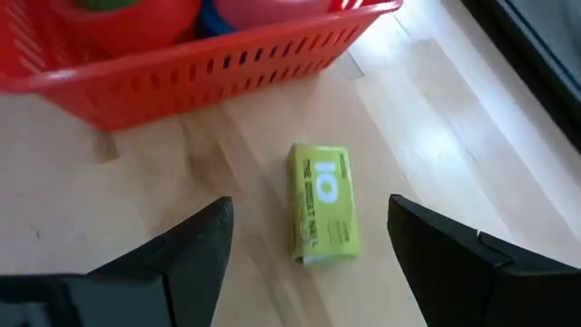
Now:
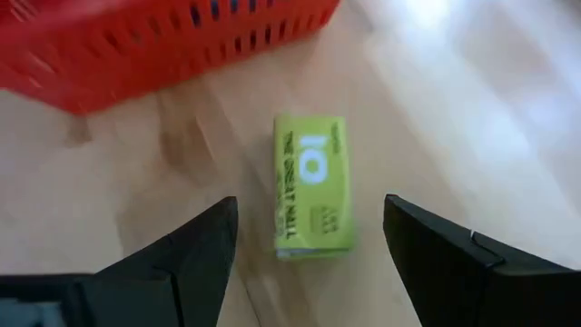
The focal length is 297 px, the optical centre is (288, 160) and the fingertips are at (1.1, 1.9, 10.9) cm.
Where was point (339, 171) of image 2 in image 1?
[347, 192]
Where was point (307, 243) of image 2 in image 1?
[327, 251]
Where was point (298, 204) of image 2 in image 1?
[317, 219]
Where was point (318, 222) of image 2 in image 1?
[334, 234]
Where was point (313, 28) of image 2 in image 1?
[317, 70]
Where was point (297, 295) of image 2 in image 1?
[314, 298]
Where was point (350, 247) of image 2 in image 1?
[358, 255]
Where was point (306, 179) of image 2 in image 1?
[322, 198]
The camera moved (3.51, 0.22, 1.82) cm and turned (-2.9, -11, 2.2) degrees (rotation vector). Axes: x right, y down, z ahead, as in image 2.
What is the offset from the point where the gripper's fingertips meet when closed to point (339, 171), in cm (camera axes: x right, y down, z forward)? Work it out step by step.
In image 1: (347, 192)
Lens distortion: small
Corrected for the turn = (347, 192) rotated by (2.9, 11, -2.2) degrees = (410, 175)
Shift in x = 410 - 339 = 71 px
Pixels from centre = 410 - 288 = 122 px
Depth = (focal length × move right - pixels from centre × move ahead) / shift = (297 × 3.51 - 122 × 1.82) / 71 = (1042.47 - 222.04) / 71 = 820.43 / 71 = 11.6 cm
Right of the camera = (x - centre x) × depth / focal length = (339 - 288) × 11.6 / 297 = 2.0 cm
Down from the camera = (y - centre y) × depth / focal length = (171 - 160) × 11.6 / 297 = 0.4 cm
Offset = (right, down, depth) - fingertips = (2.0, 0.4, 11.6) - (1.1, 1.9, 10.9) = (0.9, -1.5, 0.7) cm
Between the fingers? maybe
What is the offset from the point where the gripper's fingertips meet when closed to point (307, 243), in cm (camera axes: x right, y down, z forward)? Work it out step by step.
In image 1: (327, 251)
Lens distortion: small
Corrected for the turn = (327, 251) rotated by (2.9, 11, -2.2) degrees = (390, 236)
Shift in x = 390 - 307 = 83 px
Pixels from centre = 390 - 288 = 102 px
Depth = (focal length × move right - pixels from centre × move ahead) / shift = (297 × 3.51 - 102 × 1.82) / 83 = (1042.47 - 185.64) / 83 = 856.83 / 83 = 10.3 cm
Right of the camera = (x - centre x) × depth / focal length = (307 - 288) × 10.3 / 297 = 0.7 cm
Down from the camera = (y - centre y) × depth / focal length = (243 - 160) × 10.3 / 297 = 2.9 cm
Offset = (right, down, depth) - fingertips = (0.7, 2.9, 10.3) - (1.1, 1.9, 10.9) = (-0.4, 1.0, -0.6) cm
Between the fingers? yes
